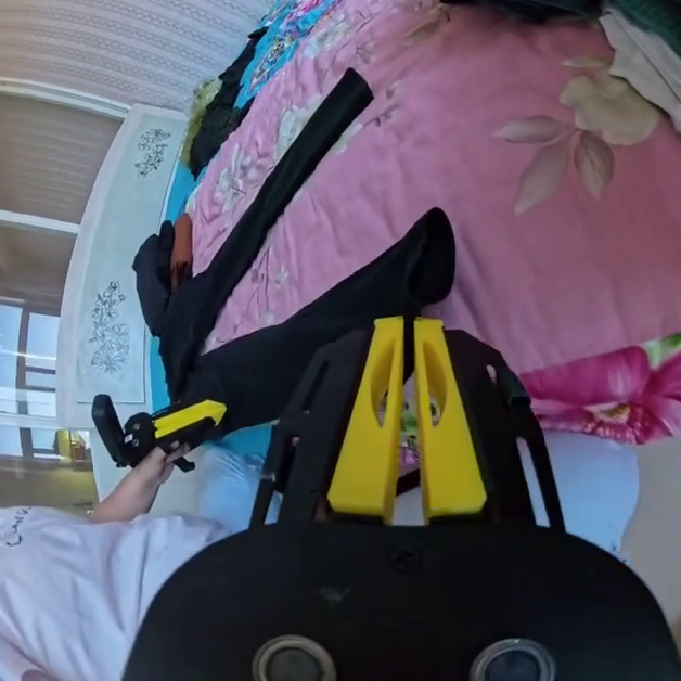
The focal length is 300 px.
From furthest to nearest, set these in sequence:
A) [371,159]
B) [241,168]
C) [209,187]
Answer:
[209,187]
[241,168]
[371,159]

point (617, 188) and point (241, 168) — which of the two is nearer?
point (617, 188)

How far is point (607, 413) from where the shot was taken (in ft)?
0.50

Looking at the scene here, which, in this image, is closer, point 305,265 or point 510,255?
point 510,255

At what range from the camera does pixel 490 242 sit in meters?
0.17

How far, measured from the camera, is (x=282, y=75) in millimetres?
506

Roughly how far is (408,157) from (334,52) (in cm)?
32.0

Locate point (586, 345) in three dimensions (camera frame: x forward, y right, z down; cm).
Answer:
(13.7, 14.0, 0.5)

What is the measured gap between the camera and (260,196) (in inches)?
17.18

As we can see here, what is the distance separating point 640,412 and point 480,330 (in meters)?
0.14

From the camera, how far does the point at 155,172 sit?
1347mm

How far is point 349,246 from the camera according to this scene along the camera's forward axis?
11.13 inches

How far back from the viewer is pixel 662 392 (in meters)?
0.12

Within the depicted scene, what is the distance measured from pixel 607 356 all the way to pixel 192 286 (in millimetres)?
688

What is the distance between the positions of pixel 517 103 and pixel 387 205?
0.14 m

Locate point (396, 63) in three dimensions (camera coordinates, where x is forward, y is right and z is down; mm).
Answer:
(251, 45, -310)

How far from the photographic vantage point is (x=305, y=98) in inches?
15.81

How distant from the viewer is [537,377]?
6.44 inches

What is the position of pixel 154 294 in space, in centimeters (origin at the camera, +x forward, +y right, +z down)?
(78.1, -52.6, -11.7)

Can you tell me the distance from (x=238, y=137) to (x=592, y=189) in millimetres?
762

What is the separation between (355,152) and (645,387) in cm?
32.9

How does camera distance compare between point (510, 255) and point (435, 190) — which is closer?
point (510, 255)

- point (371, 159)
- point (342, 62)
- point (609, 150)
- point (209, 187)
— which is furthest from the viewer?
point (209, 187)
